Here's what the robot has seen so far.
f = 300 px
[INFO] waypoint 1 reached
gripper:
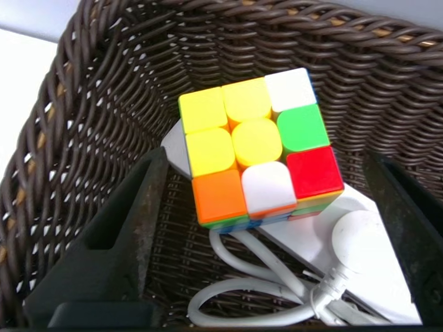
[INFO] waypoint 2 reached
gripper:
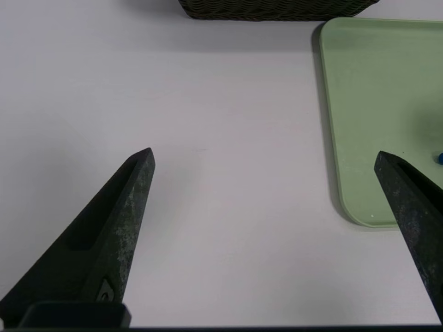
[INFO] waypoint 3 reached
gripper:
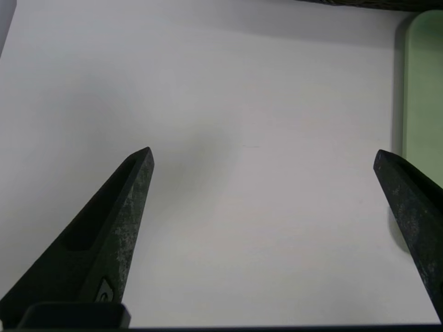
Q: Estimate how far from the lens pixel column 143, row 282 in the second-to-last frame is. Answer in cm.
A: 29.0
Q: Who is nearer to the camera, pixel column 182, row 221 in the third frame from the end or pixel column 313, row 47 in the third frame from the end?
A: pixel column 313, row 47 in the third frame from the end
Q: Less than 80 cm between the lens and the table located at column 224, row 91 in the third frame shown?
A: yes
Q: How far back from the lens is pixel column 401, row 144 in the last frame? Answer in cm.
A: 28.8
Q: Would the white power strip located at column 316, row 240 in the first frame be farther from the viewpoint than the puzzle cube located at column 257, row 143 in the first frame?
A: yes
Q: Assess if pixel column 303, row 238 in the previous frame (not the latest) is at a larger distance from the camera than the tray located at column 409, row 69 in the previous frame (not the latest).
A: no
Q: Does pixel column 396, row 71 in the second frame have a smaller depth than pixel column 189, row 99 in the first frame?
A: no
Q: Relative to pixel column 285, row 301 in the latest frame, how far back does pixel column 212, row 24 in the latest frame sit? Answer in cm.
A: 6.5
